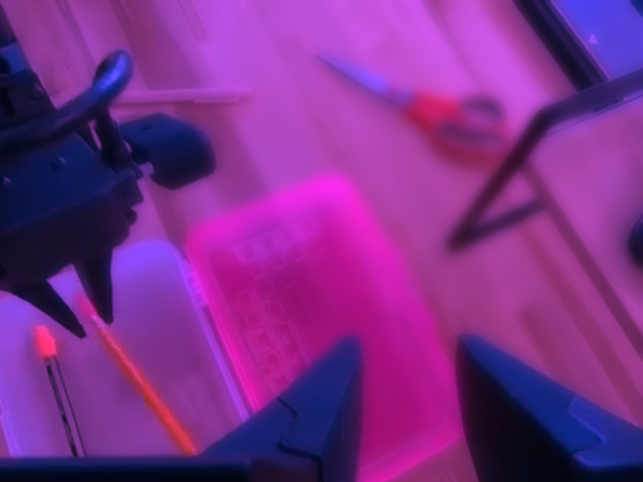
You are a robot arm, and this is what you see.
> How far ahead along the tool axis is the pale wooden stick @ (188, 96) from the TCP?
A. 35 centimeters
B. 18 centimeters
A.
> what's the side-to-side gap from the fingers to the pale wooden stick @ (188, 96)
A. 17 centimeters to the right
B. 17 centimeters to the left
B.
